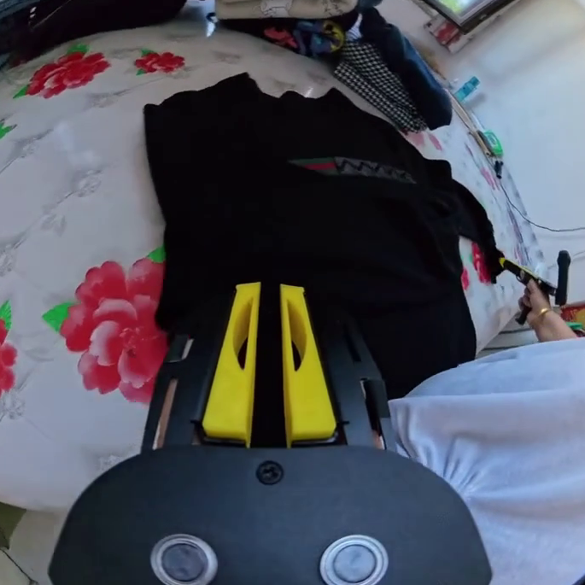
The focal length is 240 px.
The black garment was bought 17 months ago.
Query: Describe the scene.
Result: A black garment is spread out on a bed with a floral cover, with a pile of clothes behind it. A gripper with yellow fingers is in the foreground. On the right, a person in light clothing holds another tool near the garment.
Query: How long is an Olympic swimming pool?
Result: 50 metres
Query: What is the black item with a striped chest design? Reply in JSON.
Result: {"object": "shirt"}
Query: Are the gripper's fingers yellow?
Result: Yes, they are yellow.
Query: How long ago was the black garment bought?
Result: 17 months ago
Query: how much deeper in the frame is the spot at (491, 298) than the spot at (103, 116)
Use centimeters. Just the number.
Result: 35.4
